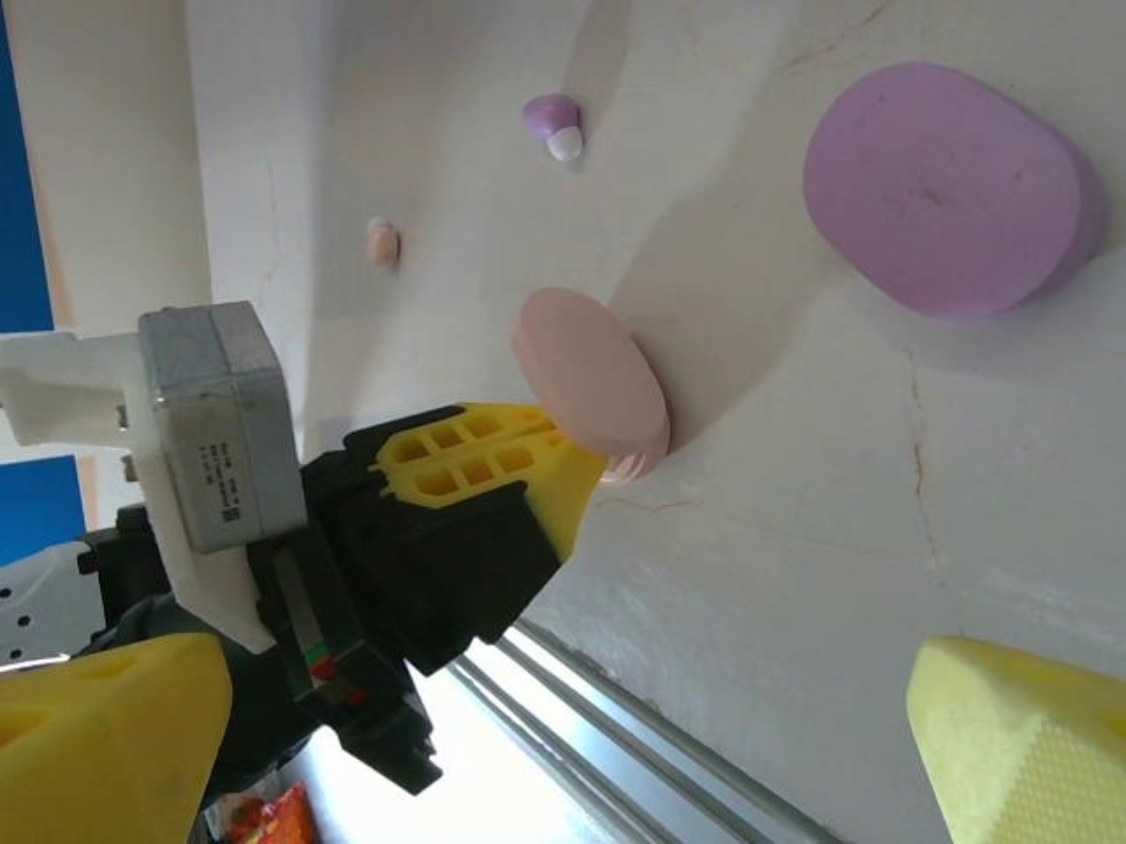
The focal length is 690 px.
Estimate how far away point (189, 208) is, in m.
0.691
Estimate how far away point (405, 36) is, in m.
0.331
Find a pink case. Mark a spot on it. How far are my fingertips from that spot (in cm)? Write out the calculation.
Where the fingertips would meet: pixel (569, 669), depth ≈ 9.4 cm
Pink case: pixel (943, 189), depth ≈ 13.3 cm
Forward = object depth - fingertip depth = 13.3 - 9.4 = 3.9 cm
Right of the fingertips ≈ 7.3 cm
Down from the fingertips ≈ -7.9 cm
Straight-line distance = √(forward² + right² + down²) = √(3.9² + 7.3² + (-7.9)²) = 11.4 cm
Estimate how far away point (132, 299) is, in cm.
67.6
